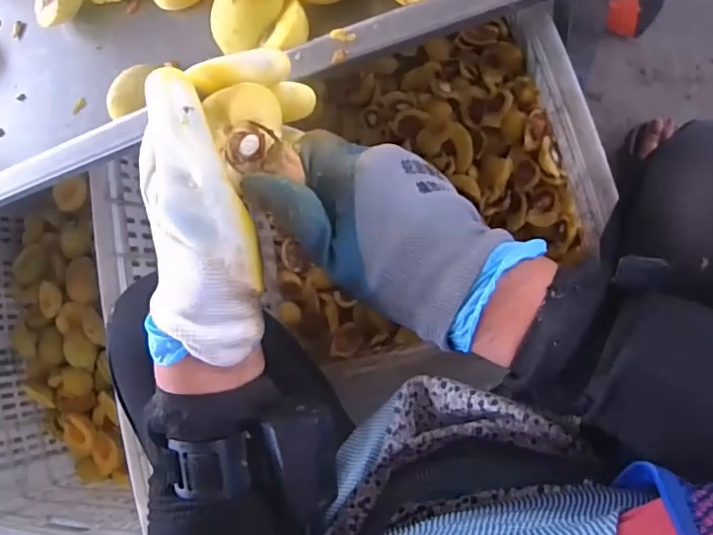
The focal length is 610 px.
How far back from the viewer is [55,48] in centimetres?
47.0

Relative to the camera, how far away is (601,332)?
0.261 meters

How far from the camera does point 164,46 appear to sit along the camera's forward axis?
44.5 cm

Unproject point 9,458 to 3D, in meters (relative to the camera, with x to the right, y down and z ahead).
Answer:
(-0.506, 0.309, 0.776)

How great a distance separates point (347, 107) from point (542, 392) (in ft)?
1.553

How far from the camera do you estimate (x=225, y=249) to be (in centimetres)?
27.7

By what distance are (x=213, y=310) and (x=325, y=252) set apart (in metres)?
0.062

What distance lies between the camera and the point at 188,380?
0.297 meters

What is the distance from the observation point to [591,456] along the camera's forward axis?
0.353m

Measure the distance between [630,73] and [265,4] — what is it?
54.9cm

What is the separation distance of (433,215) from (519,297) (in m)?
0.059

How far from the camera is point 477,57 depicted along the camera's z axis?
24.94 inches

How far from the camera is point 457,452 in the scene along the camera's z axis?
384 millimetres

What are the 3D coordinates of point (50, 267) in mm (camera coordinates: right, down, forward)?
(-447, 13, 818)

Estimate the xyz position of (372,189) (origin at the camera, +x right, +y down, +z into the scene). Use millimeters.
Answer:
(8, -38, 292)

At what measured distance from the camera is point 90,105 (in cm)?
45.2
